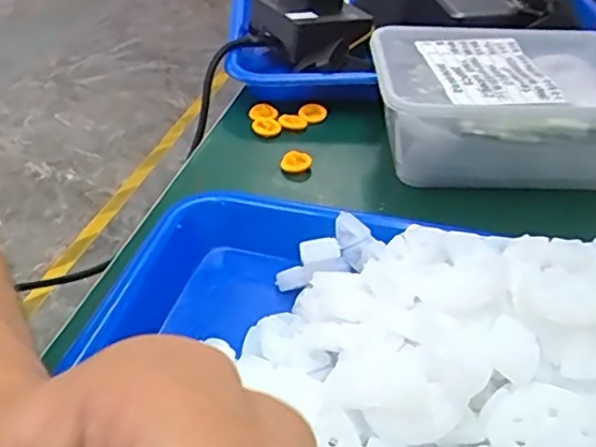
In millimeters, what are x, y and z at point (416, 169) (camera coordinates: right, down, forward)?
(73, -33, 401)

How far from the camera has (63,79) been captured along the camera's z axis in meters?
1.964

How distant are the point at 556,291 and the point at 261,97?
0.291m

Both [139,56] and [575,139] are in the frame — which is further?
[139,56]

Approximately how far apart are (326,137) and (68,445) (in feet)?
1.212

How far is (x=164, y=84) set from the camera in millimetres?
1935

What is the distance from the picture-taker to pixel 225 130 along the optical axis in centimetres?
45.2

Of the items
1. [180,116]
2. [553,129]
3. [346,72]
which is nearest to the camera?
[553,129]

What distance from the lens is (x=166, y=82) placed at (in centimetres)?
195.4

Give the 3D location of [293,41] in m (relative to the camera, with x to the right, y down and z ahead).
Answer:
(-0.004, -0.141, 0.505)

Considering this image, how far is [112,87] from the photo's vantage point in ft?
6.562

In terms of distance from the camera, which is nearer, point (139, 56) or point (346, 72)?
point (346, 72)

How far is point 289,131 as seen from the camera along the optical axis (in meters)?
0.451

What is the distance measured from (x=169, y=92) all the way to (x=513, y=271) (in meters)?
1.734

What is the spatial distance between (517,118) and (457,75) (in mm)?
52

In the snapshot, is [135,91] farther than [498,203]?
Yes

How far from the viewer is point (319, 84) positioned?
461 millimetres

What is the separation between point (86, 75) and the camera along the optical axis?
2086 millimetres

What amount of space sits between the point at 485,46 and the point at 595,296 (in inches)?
9.75

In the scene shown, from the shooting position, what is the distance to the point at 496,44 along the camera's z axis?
0.430m

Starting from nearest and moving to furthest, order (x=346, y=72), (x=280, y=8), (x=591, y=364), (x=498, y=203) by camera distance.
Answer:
1. (x=591, y=364)
2. (x=498, y=203)
3. (x=346, y=72)
4. (x=280, y=8)

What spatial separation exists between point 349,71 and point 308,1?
3.72 inches

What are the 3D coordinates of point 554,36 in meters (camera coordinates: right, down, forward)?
(0.174, -0.126, 0.437)
